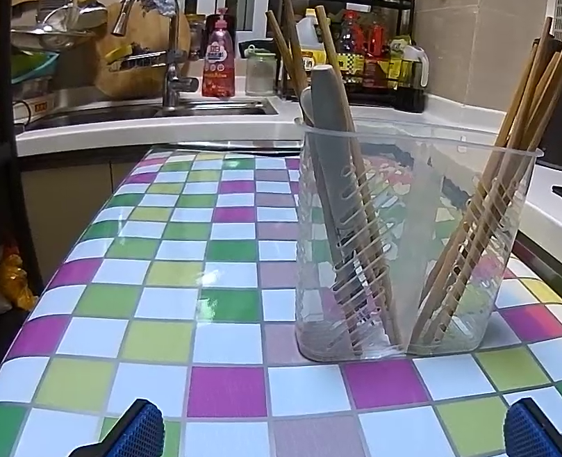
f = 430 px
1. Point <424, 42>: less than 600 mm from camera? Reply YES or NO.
NO.
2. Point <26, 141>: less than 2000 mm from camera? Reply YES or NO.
YES.
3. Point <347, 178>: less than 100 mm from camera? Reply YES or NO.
NO.
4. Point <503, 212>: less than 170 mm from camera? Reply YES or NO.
NO.
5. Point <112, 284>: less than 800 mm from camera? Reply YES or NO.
YES.
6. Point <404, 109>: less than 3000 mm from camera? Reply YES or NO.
YES.
